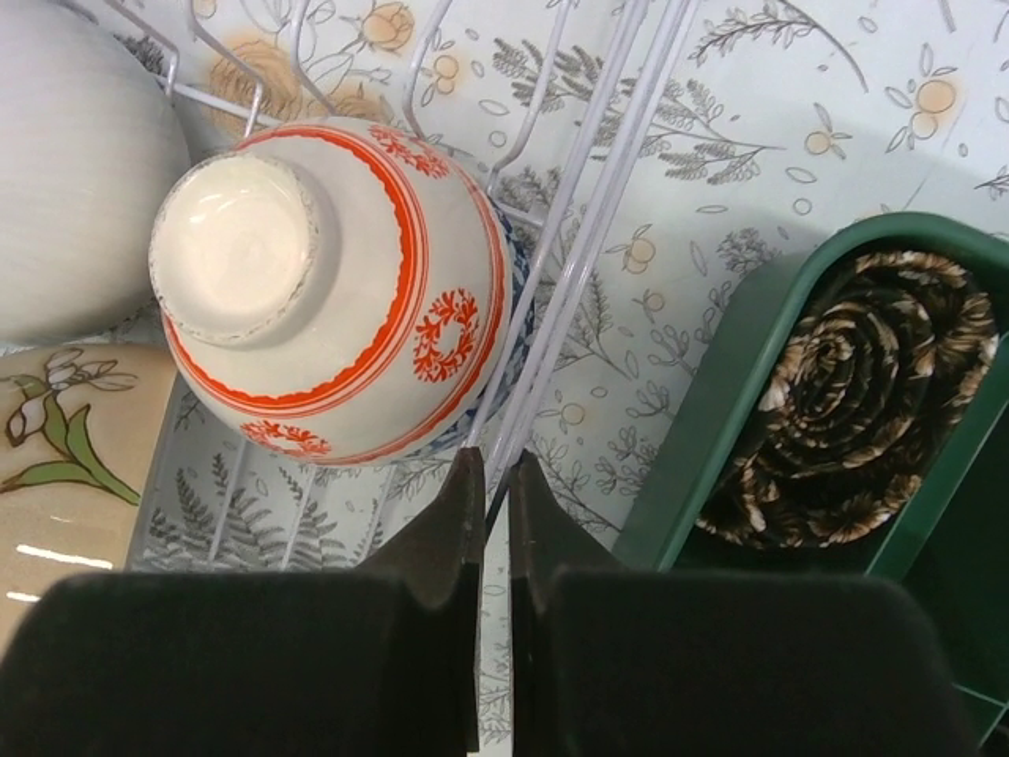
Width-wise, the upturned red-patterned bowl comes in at 10 centimeters.
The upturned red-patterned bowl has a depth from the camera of 15 centimeters.
